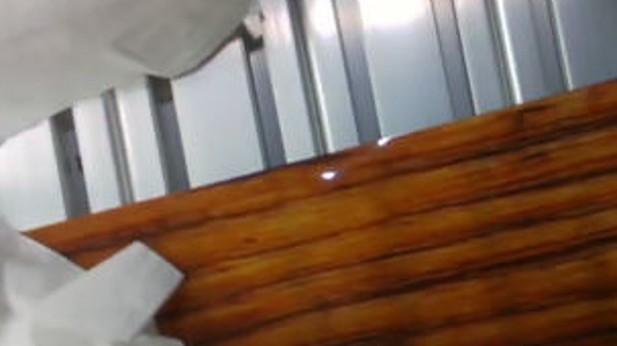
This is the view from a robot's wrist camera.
Given 530 millimetres, is the surface at (261, 31) nearer the camera than that?
1) No
2) Yes
2) Yes

Is the separation between the surface at (7, 119) and the camera under 200 millimetres?
1) No
2) Yes
1) No

How far is the surface at (5, 23) from where the picture was taken?
1) 200 millimetres
2) 340 millimetres
3) 117 millimetres
4) 578 millimetres
2) 340 millimetres

what is distance of the surface at (45, 206) to the camera
1) 114 millimetres
2) 383 millimetres
3) 209 millimetres
4) 703 millimetres
2) 383 millimetres

the depth at the surface at (80, 235)?
1) 379 millimetres
2) 1487 millimetres
3) 192 millimetres
4) 751 millimetres
1) 379 millimetres

